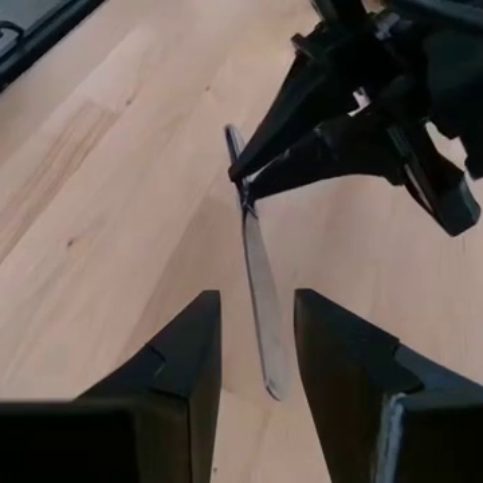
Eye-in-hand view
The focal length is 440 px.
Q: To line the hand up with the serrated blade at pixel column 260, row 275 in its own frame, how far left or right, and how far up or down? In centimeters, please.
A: 2.0 cm to the right; 7.5 cm down.
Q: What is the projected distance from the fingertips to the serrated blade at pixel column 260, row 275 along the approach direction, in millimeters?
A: 180 mm.
